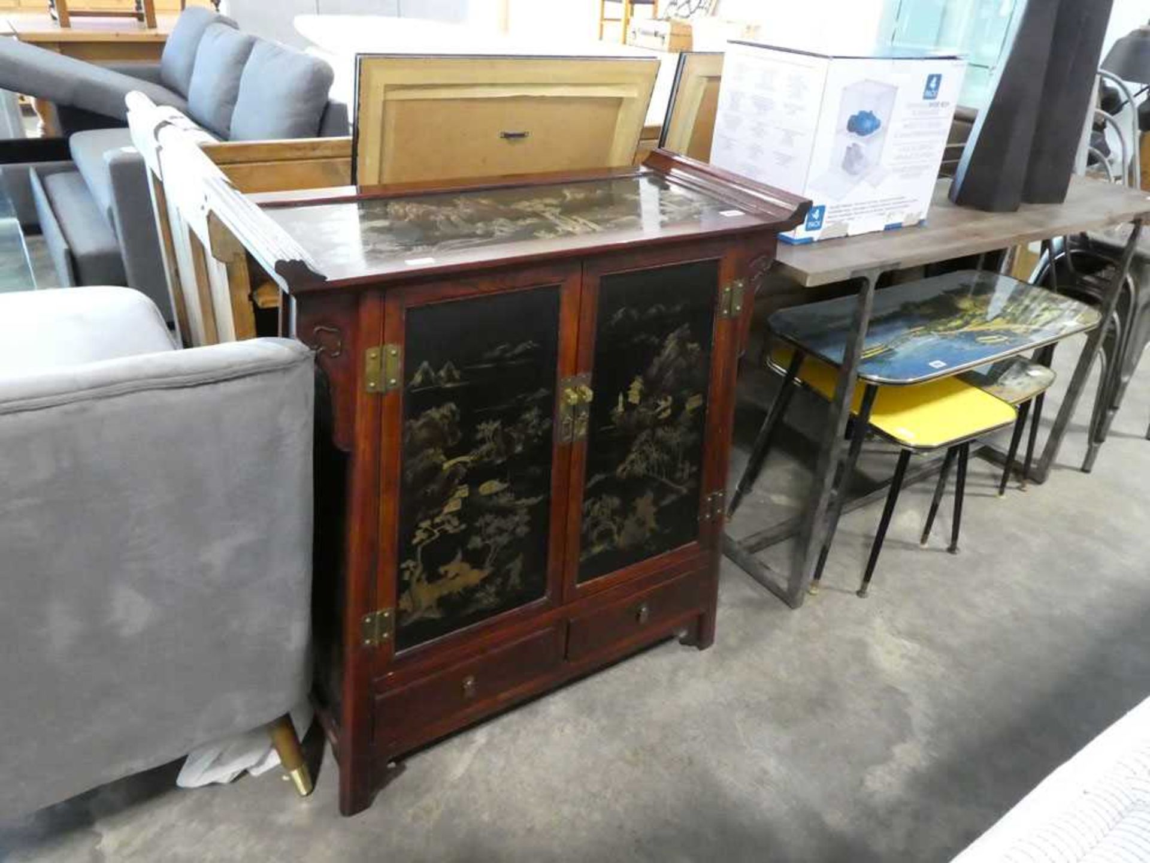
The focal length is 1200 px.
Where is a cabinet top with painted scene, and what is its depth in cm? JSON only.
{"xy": [496, 220], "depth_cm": 219.8}
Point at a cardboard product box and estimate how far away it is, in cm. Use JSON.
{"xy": [837, 132], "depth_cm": 246.8}
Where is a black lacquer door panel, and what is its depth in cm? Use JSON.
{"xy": [475, 459], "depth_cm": 219.1}
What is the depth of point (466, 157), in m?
2.32
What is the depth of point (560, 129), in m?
2.39
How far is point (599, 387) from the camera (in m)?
2.29
